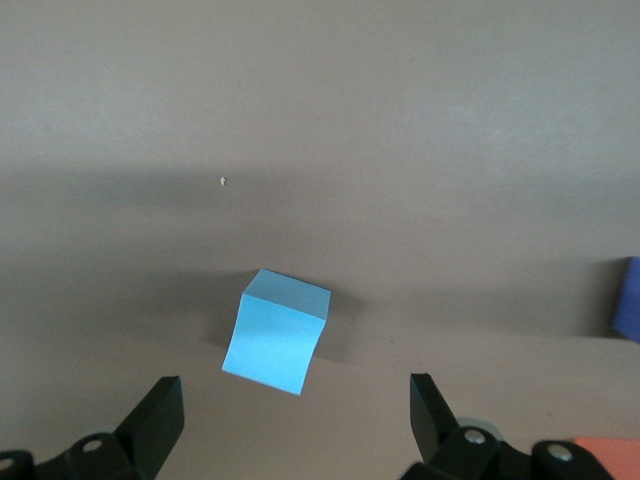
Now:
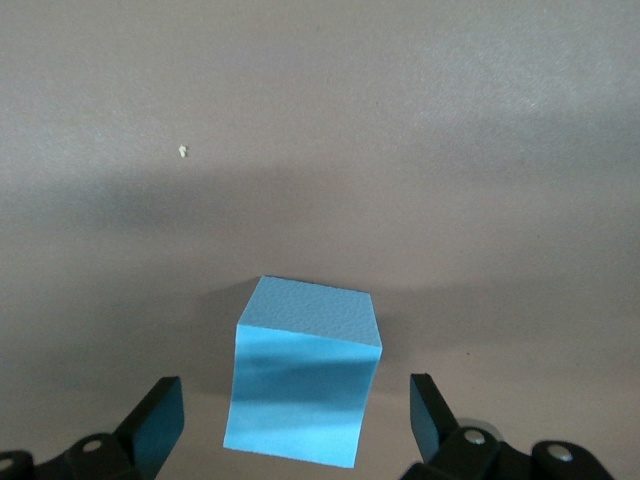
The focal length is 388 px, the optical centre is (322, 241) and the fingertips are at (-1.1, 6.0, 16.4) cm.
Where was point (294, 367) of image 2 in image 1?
[271, 324]
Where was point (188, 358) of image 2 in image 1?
[198, 320]
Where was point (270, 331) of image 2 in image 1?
[261, 300]
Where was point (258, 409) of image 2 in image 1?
[246, 348]
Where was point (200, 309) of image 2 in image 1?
[213, 286]
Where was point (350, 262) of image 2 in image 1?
[322, 268]
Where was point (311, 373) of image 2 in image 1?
[281, 330]
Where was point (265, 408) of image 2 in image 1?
[250, 348]
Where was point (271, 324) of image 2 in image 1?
[262, 297]
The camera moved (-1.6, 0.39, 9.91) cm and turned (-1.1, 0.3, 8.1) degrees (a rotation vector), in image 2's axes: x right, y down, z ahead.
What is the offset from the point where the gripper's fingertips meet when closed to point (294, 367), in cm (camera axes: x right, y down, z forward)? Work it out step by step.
Same point in image 1: (271, 324)
Lens distortion: small
With the camera's turn undone = (271, 324) rotated by (1.1, -0.3, -8.1) degrees = (281, 323)
Parallax in y = 323 − 367 = -44 px
Pixels from centre = 323 − 241 = 82 px
Depth = (focal length × move down − pixels from centre × move ahead) / parallax = (388 × 0.39 − 82 × 9.91) / (-44) = (151.32 − 812.62) / (-44) = -661.3 / (-44) = 15.0 cm
Right of the camera = (x − centre x) × depth / focal length = (294 − 322) × 15.0 / 388 = -1.1 cm
Down from the camera = (y − centre y) × depth / focal length = (367 − 241) × 15.0 / 388 = 4.9 cm
Offset = (right, down, depth) − fingertips = (-1.1, 4.9, 15.0) − (-1.1, 6.0, 16.4) = (0.0, -1.1, -1.4) cm
Between the fingers? maybe
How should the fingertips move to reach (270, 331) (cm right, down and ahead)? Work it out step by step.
Same point in image 1: (261, 300)
Lens distortion: small
With the camera's turn undone = (261, 300) rotated by (1.1, -0.3, -8.1) degrees = (267, 301)
Parallax in y = 301 − 331 = -30 px
Pixels from centre = 301 − 241 = 60 px
Depth = (focal length × move down − pixels from centre × move ahead) / parallax = (388 × 0.39 − 60 × 9.91) / (-30) = (151.32 − 594.6) / (-30) = -443.28 / (-30) = 14.8 cm
Right of the camera = (x − centre x) × depth / focal length = (270 − 322) × 14.8 / 388 = -2.0 cm
Down from the camera = (y − centre y) × depth / focal length = (331 − 241) × 14.8 / 388 = 3.4 cm
Offset = (right, down, depth) − fingertips = (-2.0, 3.4, 14.8) − (-1.1, 6.0, 16.4) = (-0.9, -2.6, -1.6) cm
Between the fingers? no
